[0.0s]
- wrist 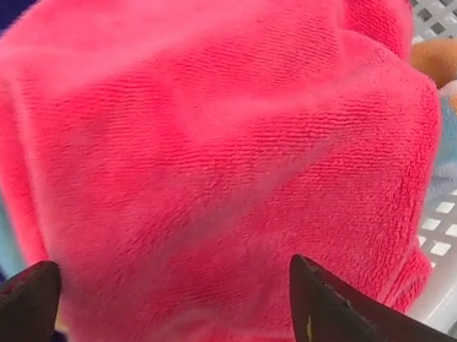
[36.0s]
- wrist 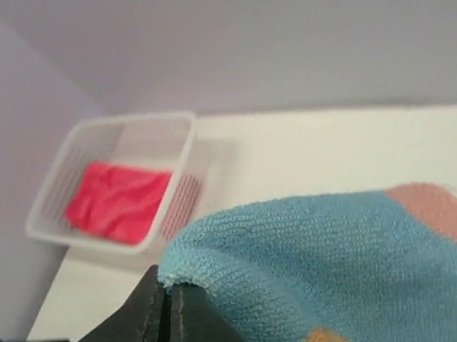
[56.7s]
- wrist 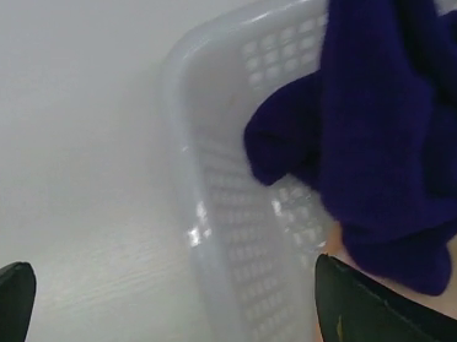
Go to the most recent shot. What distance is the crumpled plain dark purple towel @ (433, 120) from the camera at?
24.1 centimeters.
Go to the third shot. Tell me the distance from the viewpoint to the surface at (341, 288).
12.7 centimeters.
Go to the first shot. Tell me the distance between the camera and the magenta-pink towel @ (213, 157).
13.5 centimeters.
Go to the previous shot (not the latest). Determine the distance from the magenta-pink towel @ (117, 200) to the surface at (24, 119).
23.6 centimeters.
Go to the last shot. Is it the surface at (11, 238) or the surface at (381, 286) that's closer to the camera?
The surface at (381, 286).
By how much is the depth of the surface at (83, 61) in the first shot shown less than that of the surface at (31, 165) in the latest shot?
22.4 centimeters.
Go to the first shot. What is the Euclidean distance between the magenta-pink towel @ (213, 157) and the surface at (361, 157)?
4.8 centimeters.
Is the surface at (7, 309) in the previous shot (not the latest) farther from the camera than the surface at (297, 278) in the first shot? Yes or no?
Yes.
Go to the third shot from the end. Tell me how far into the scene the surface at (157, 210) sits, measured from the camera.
13.5 centimeters.
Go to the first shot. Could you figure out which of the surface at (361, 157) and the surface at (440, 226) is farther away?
The surface at (440, 226).
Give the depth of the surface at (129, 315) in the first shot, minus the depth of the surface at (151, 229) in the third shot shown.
-19.5 centimeters.
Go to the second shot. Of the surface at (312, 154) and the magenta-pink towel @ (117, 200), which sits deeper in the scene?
The magenta-pink towel @ (117, 200).
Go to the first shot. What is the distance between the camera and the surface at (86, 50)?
14.0 centimeters.
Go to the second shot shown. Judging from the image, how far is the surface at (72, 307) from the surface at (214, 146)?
39.6 centimeters.
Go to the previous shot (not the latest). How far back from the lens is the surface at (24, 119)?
90.5 centimeters.
